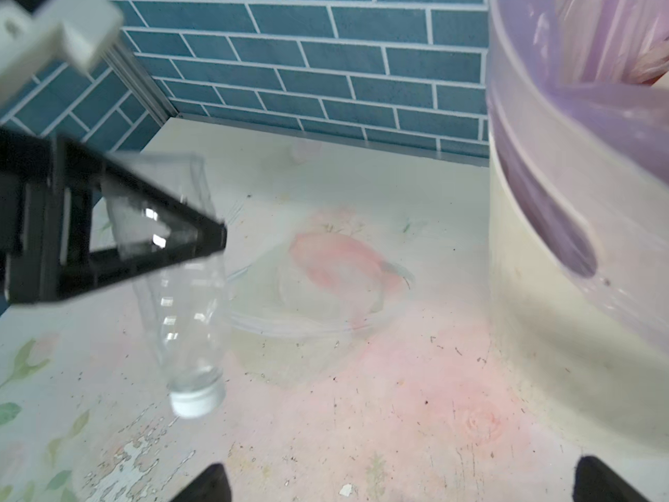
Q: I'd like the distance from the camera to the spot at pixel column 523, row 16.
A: 11.0 centimeters
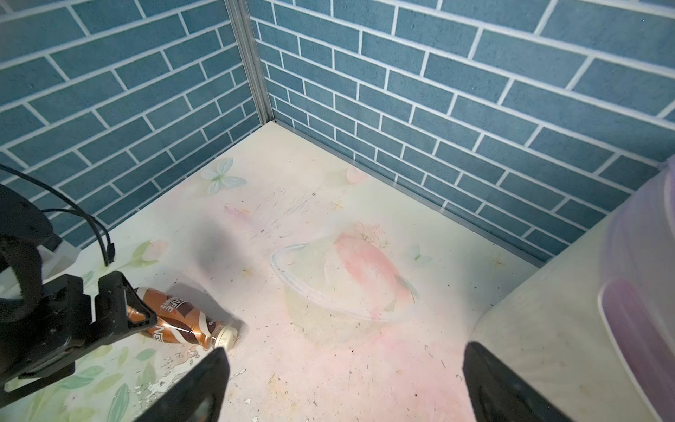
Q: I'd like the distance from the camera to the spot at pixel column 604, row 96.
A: 28.4 centimeters
